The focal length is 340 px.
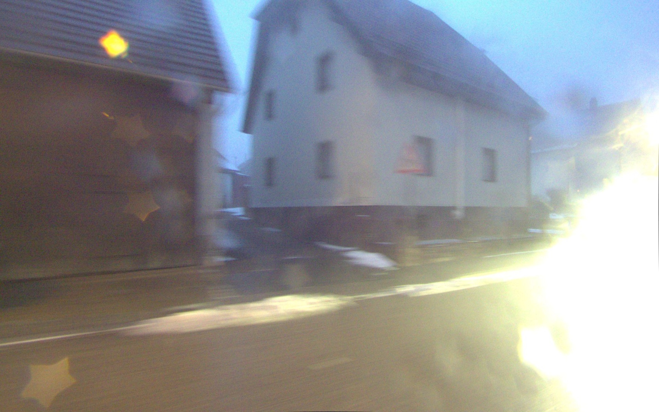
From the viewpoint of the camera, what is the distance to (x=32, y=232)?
6.17 meters

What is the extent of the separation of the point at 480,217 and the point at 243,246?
28.8 ft

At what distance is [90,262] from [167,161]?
7.92 ft

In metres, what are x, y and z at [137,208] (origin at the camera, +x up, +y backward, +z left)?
(0.01, -7.07, 4.06)

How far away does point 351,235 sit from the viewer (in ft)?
34.3

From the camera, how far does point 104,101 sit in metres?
6.67

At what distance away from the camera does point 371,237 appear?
9573mm

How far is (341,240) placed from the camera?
35.0ft

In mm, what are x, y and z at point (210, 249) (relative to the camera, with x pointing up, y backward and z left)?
(-900, -7777, 2790)

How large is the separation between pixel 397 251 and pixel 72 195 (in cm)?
698

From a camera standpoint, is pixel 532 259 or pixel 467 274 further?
pixel 532 259

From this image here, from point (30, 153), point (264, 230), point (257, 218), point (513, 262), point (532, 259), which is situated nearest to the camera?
point (30, 153)

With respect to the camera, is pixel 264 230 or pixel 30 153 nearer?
pixel 30 153

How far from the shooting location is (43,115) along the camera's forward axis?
6.22 metres

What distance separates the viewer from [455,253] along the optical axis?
9.51 meters

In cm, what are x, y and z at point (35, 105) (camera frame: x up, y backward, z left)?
(180, -614, 538)

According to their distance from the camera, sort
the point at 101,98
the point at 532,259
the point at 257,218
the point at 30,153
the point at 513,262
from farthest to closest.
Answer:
the point at 257,218, the point at 532,259, the point at 513,262, the point at 101,98, the point at 30,153

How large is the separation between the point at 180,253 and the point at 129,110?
3.06 m

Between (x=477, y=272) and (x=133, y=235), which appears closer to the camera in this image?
(x=133, y=235)

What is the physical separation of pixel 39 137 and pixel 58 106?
0.65m

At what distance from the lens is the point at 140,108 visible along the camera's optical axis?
7.04m

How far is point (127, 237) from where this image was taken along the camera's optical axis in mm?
6963

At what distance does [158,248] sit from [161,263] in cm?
33
